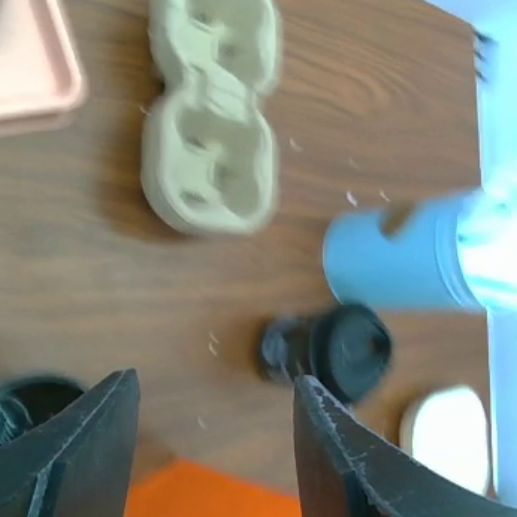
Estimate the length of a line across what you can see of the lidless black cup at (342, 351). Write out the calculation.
Physical size: about 11.3 cm
Opposite edges: (266, 326), (388, 366)
Size in pixels = sqrt((388 - 266)^2 + (366 - 326)^2) = 128 px
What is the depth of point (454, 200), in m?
0.514
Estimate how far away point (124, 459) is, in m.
0.131
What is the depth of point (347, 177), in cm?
63.3
